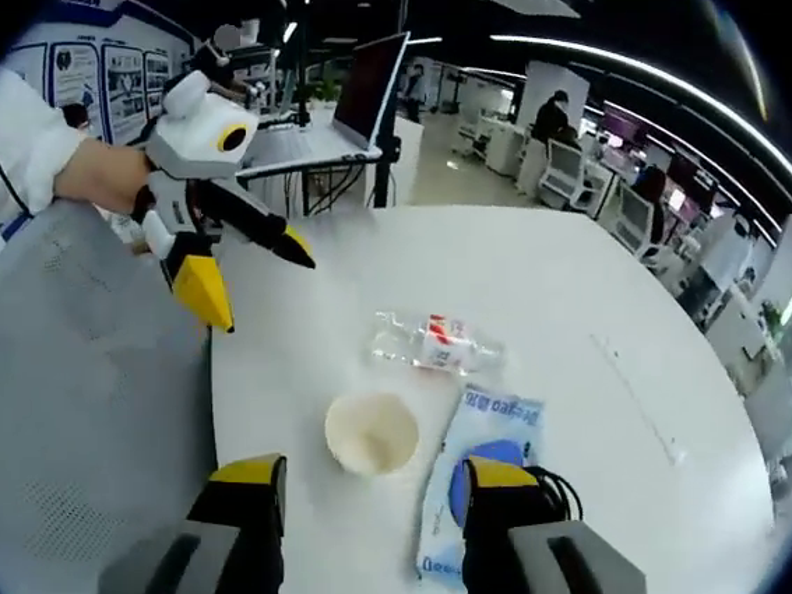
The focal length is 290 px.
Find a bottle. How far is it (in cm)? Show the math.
Position in the image: (433, 340)
Opposite edges: (433, 368), (444, 316)
Size in pixels = sqrt((444 - 433)^2 + (368 - 316)^2) = 53 px
Real size ≈ 5.9 cm
Distance = focal length * real size / size in pixels = 290 * 5.9 / 53 = 32.3 cm
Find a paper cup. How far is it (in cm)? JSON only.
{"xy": [372, 429], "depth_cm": 23.2}
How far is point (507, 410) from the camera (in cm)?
28.8
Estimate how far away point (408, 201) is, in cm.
208.4
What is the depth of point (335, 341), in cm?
36.2
